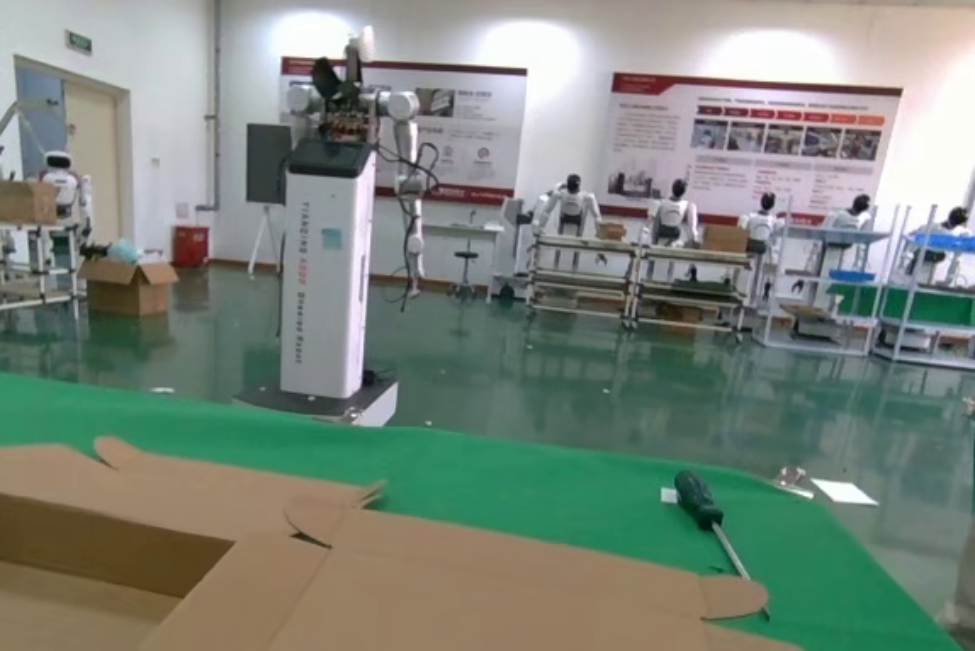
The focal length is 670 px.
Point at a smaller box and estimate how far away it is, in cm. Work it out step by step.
Location: (721, 238)
Edge pixels: (703, 236), (748, 241)
Apparent size = sqrt((748 - 703)^2 + (241 - 236)^2) = 45 px
Physical size: about 38.3 cm
Distance = focal length * physical size / apparent size = 670 * 38.3 / 45 = 570.2 cm
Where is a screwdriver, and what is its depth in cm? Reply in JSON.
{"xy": [693, 493], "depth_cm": 68.1}
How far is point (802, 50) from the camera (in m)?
5.75
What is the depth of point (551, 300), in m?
6.23
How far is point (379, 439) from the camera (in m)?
0.79
